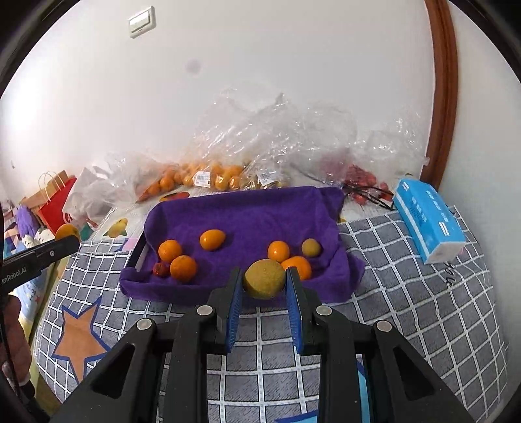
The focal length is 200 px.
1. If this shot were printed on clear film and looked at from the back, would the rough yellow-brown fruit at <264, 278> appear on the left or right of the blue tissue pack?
Right
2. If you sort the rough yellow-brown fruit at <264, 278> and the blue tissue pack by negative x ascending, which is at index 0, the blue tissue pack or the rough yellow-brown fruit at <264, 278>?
The blue tissue pack
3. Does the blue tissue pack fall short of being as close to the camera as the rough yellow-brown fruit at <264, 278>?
Yes
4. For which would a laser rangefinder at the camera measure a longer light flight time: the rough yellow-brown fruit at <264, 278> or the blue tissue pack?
The blue tissue pack
